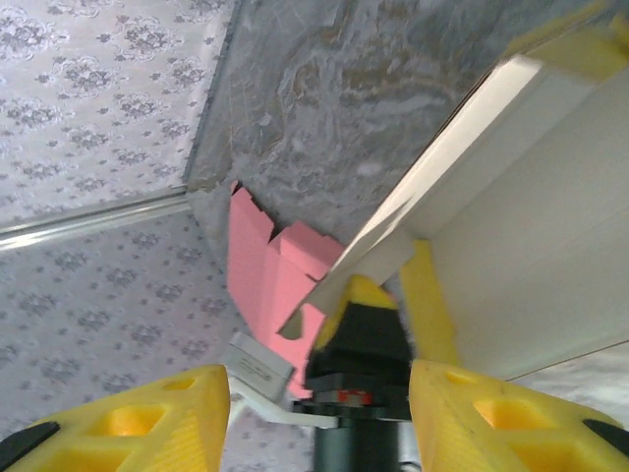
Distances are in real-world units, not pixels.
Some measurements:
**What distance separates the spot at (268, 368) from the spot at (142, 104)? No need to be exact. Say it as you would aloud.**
four hundred seventy-seven millimetres

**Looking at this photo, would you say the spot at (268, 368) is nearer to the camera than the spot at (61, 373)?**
yes

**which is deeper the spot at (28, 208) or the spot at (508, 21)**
the spot at (28, 208)

